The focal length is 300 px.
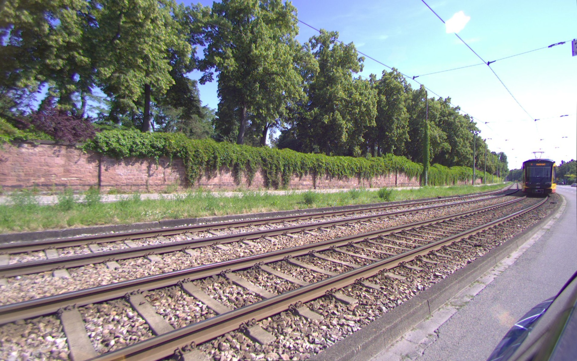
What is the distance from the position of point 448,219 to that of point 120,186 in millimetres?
14002

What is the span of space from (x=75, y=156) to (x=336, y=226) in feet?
37.2

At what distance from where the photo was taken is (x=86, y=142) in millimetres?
12708

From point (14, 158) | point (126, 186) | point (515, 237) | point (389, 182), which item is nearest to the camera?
point (515, 237)

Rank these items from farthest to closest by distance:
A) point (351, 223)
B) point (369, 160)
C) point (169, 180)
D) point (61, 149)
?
point (369, 160) → point (169, 180) → point (61, 149) → point (351, 223)

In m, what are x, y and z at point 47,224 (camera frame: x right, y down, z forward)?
(-5.00, 0.97, 6.31)

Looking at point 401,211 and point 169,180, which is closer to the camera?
point 401,211

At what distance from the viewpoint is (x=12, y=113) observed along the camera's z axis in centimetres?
1119

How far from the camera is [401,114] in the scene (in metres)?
40.1

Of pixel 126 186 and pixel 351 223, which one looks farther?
pixel 126 186

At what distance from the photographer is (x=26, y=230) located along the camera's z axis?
599 centimetres

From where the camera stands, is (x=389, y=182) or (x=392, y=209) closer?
(x=392, y=209)

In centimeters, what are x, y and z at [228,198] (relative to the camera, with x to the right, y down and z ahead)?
(-214, 77, 1141)

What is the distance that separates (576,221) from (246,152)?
51.1ft

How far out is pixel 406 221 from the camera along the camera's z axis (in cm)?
1003

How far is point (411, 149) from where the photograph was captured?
1887 inches

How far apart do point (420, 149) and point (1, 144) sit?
40.0 metres

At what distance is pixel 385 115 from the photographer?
39.3 metres

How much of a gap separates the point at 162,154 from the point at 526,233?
14.6 meters

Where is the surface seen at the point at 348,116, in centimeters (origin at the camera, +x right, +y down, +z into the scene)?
(682, -624, 3190)

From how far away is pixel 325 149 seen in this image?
108 feet

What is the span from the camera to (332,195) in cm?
1591

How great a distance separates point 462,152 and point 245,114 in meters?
49.1
